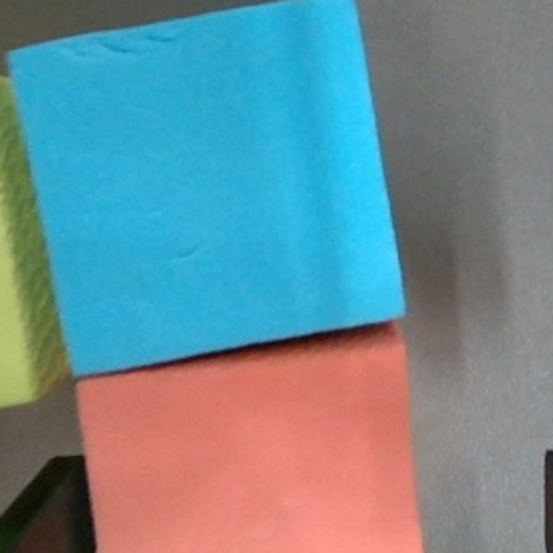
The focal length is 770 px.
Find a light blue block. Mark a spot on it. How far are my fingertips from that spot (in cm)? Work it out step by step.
Where the fingertips would meet: pixel (320, 462), depth ~ 16.4 cm
Light blue block: pixel (205, 149), depth ~ 13.4 cm
Forward = object depth - fingertip depth = 13.4 - 16.4 = -3.0 cm
Right of the fingertips ~ -1.8 cm
Down from the fingertips ~ -6.6 cm
Total distance = sqrt(forward**2 + right**2 + down**2) = sqrt((-3.0)**2 + (-1.8)**2 + (-6.6)**2) = 7.5 cm
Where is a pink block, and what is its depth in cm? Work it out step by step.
Location: (254, 476)
Edge pixels: (95, 518), (415, 489)
Size in the image = sqrt((415 - 95)**2 + (518 - 489)**2) = 321 px
Physical size ~ 5.8 cm
Depth = focal length * physical size / size in the image = 770 * 5.8 / 321 = 13.9 cm
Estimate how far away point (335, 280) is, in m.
0.14
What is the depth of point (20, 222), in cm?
13.9
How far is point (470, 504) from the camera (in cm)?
20.0
